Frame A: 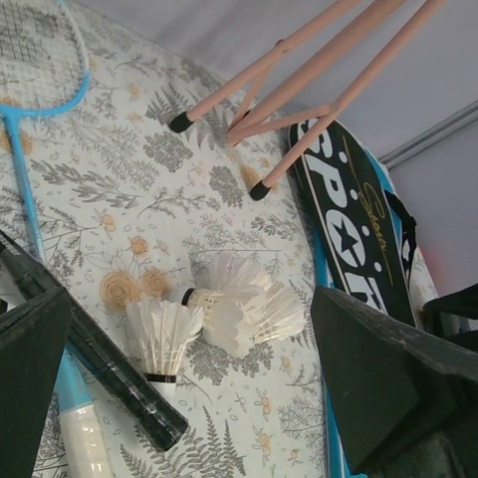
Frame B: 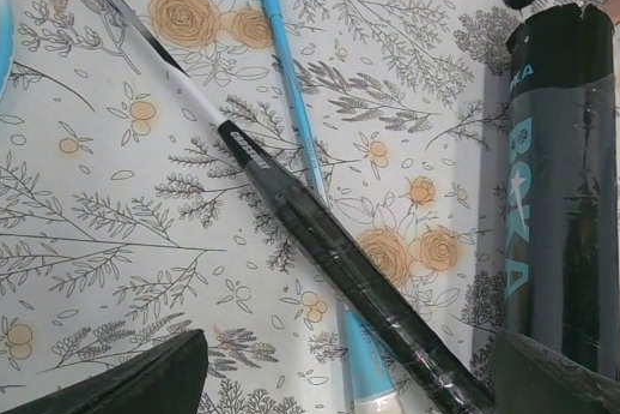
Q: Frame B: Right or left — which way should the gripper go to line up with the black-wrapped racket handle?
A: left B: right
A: B
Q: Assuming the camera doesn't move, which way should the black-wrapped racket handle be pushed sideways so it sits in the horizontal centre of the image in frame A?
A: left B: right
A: B
